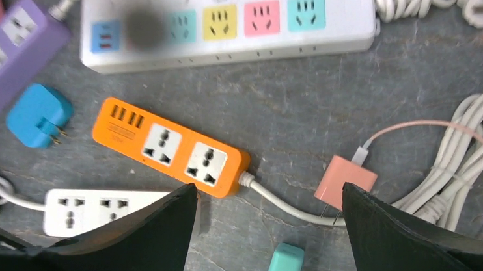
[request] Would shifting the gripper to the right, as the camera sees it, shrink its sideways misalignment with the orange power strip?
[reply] no
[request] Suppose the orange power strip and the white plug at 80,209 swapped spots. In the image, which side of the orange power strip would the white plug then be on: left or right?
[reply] right
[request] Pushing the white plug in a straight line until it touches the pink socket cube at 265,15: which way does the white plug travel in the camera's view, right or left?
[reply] right
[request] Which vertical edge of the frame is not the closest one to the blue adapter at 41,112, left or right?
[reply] right
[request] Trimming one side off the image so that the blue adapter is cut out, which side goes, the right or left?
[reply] left
